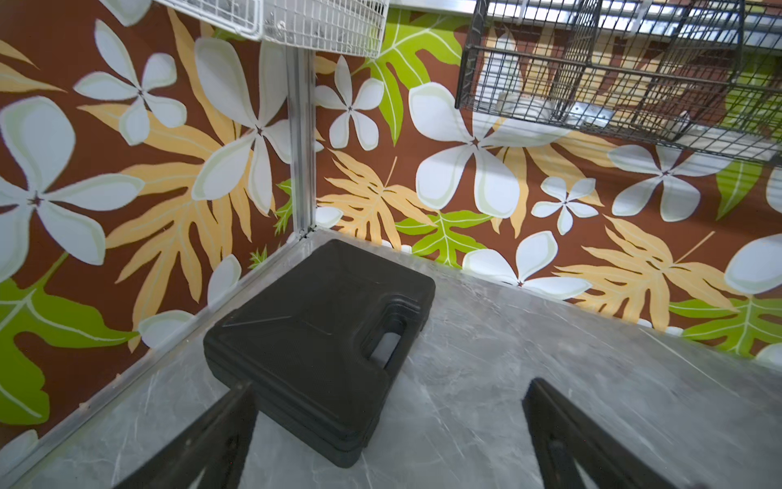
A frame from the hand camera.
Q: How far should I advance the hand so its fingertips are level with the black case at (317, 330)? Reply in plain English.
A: The along-axis distance from the fingertips to the black case at (317, 330) works out to 16.1 centimetres.
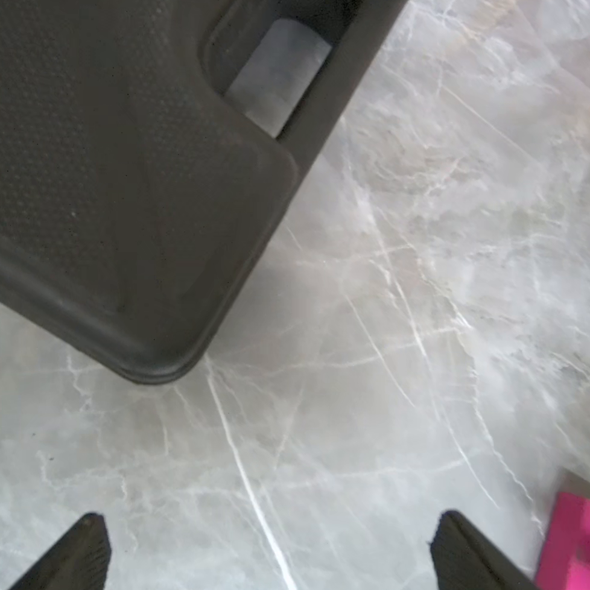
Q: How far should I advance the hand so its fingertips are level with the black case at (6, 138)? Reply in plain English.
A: The along-axis distance from the fingertips to the black case at (6, 138) works out to 3.3 centimetres.
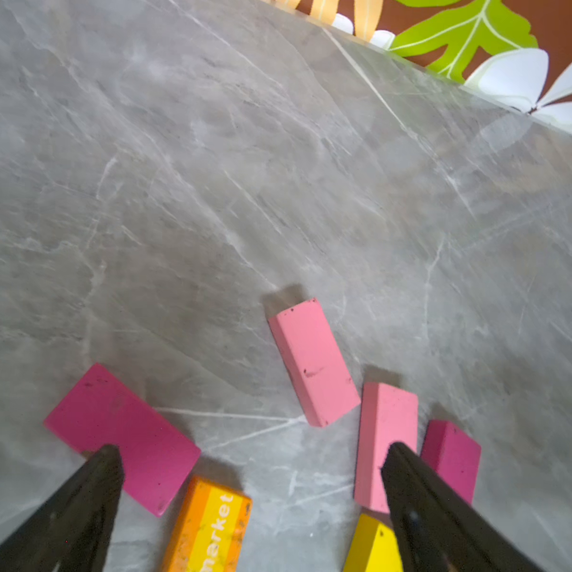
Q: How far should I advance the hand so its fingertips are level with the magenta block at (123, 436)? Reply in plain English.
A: The along-axis distance from the fingertips to the magenta block at (123, 436) works out to 3.2 centimetres.
